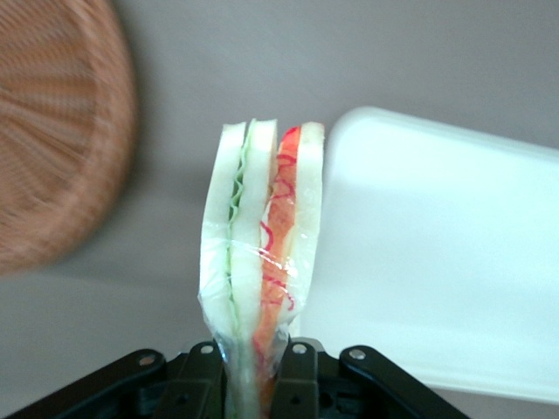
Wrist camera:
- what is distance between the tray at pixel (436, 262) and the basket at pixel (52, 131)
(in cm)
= 36.3
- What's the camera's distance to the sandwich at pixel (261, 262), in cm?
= 12.1
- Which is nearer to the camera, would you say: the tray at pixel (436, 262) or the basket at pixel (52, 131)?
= basket
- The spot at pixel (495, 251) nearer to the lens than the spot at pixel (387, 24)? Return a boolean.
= False
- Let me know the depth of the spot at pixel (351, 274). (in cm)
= 33.4
